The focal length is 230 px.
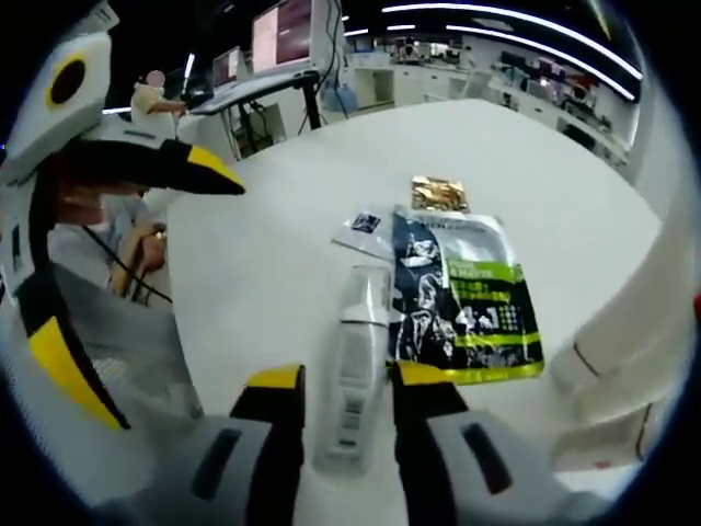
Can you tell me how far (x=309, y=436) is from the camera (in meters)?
0.104

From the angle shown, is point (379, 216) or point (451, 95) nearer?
point (379, 216)

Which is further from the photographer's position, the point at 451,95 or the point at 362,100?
the point at 362,100

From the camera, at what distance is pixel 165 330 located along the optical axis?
0.156 metres

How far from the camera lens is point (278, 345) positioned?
0.475ft

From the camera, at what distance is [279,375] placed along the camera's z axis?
8.8 centimetres

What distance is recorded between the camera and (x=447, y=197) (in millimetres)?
228

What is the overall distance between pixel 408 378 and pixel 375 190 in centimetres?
20.9

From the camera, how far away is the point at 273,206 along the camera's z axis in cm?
25.1

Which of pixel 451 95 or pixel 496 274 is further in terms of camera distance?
pixel 451 95

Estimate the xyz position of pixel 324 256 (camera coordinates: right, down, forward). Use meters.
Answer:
(-0.020, -0.004, 0.192)

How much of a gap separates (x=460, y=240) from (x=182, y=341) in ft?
0.841

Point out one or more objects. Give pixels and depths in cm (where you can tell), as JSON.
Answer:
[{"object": "fallen white bottle", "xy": [355, 367], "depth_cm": 10.6}, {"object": "gold packet", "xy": [438, 194], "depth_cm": 23.3}, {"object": "green-and-black sachet", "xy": [467, 308], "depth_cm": 14.3}, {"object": "white table", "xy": [274, 252], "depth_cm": 20.2}, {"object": "small dark sachet", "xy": [363, 223], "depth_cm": 21.2}, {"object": "upright white tube", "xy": [630, 329]}]

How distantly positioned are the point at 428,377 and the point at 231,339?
138 mm

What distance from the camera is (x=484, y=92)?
4.023 ft

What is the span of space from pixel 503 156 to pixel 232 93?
0.569m

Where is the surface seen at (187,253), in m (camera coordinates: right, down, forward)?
(-0.185, -0.009, 0.218)

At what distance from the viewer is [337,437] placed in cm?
8.3
